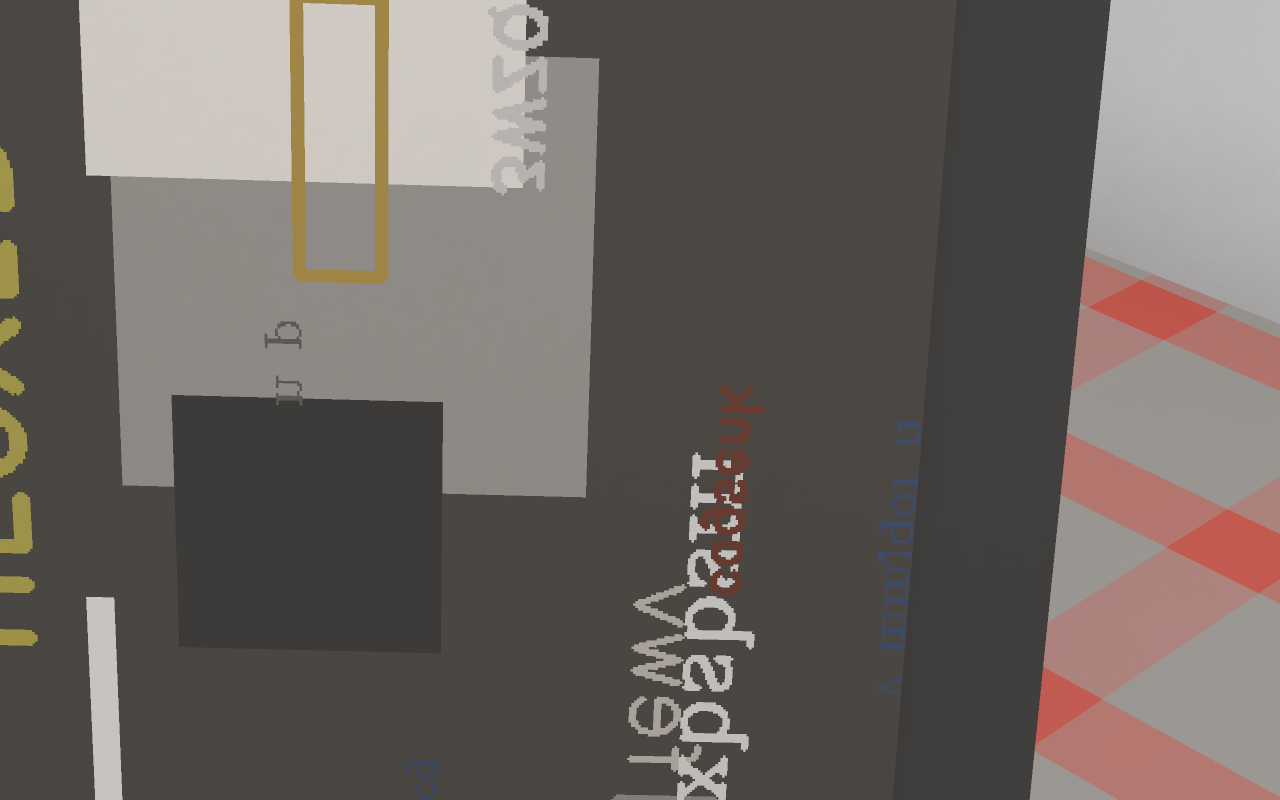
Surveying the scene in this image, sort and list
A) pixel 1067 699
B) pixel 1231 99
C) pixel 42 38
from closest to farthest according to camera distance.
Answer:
pixel 42 38, pixel 1067 699, pixel 1231 99

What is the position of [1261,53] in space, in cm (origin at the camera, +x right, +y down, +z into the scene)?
(9.8, -5.5, 39.4)

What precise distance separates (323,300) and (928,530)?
40 mm

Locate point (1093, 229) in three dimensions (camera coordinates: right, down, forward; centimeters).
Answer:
(7.8, -2.9, 42.9)

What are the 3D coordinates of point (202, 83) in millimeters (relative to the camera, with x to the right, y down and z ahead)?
(-25, -18, 144)

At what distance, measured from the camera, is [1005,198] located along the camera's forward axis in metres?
0.15

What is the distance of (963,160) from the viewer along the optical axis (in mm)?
147

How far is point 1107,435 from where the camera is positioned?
0.38 metres

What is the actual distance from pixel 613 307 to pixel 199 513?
2.9cm

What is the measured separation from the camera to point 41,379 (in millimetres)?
150

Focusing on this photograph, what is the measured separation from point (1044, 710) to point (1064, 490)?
5.4cm

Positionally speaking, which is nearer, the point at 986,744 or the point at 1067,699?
the point at 986,744

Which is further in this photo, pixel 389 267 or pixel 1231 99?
pixel 1231 99

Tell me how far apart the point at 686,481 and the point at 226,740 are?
34mm

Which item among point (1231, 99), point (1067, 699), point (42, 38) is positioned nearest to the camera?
point (42, 38)

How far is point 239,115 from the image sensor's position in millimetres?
145

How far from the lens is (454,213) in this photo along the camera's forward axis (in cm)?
14.7

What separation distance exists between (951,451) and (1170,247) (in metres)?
0.28

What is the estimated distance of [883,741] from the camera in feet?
0.53

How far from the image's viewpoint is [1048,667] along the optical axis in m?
0.32

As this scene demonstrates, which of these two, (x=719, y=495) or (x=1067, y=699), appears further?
(x=1067, y=699)

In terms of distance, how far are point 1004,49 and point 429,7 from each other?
3.3 cm

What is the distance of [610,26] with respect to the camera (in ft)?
0.47
